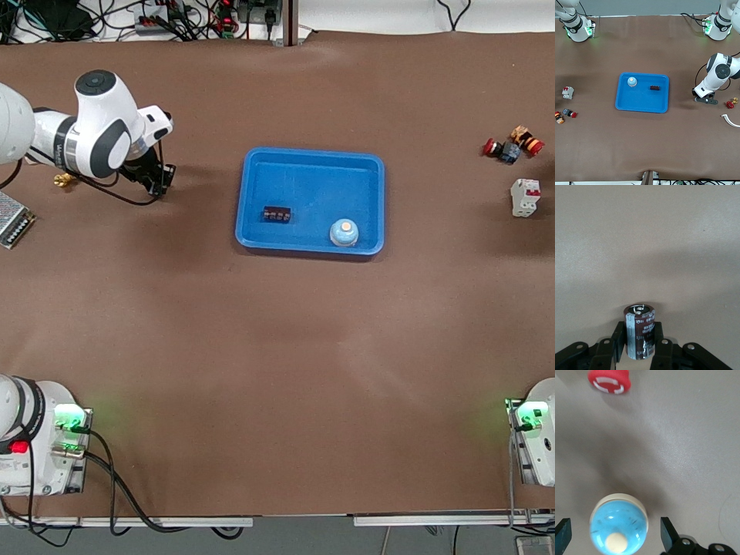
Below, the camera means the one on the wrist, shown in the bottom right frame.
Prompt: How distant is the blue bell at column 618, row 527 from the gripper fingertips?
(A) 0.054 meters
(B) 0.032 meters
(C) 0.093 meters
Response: B

